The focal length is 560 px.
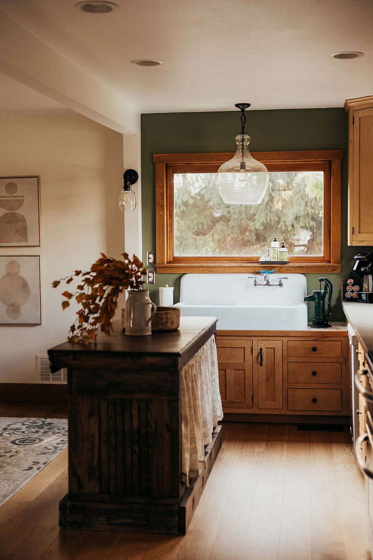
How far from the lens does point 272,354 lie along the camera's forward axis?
416cm

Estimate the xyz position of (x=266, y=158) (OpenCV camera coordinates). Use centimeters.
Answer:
(65, -99, 462)

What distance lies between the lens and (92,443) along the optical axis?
2.51 meters

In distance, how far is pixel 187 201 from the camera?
16.0ft

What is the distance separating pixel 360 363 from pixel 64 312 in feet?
9.10

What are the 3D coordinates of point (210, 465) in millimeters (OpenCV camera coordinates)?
(138, 1073, 3260)

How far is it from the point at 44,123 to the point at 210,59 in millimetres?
2116

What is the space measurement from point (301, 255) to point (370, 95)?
53.5 inches

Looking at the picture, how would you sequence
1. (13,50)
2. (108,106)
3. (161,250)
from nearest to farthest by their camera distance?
(13,50)
(108,106)
(161,250)

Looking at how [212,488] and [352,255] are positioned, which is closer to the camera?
[212,488]

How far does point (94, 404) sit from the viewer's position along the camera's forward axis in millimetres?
2502

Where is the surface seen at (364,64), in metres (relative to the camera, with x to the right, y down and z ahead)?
(1.07, -1.29, 3.38)

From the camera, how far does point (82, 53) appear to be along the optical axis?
3.17 meters

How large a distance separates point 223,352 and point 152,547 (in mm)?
1952

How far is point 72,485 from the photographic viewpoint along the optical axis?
253 centimetres

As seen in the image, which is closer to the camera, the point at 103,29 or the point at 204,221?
the point at 103,29

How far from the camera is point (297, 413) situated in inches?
164

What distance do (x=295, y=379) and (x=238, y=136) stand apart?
1892 millimetres

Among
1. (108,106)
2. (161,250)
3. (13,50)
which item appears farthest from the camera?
(161,250)

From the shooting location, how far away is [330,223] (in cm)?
462

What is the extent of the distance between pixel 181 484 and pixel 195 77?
2.48 m

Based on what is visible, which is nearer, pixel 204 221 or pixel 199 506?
pixel 199 506

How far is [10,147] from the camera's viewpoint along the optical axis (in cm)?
493
